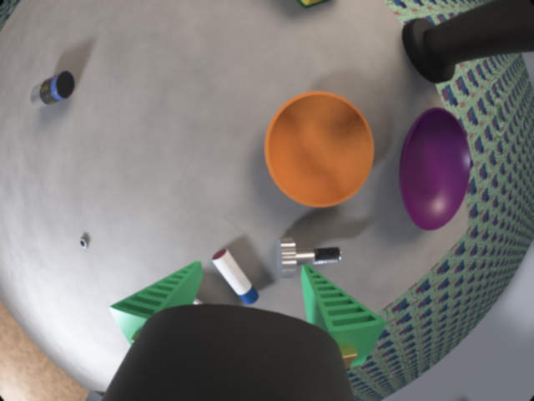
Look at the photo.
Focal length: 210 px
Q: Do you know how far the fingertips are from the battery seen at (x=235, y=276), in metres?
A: 0.074 metres.
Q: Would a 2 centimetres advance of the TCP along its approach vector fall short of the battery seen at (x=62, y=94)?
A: Yes.
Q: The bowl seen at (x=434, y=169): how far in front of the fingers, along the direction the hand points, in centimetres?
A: 9.2 centimetres.
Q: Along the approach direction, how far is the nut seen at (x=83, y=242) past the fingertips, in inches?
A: 2.0 inches.
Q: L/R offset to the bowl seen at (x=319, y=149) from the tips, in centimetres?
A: 5.7 centimetres to the right.
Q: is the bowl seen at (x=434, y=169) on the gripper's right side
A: Yes.
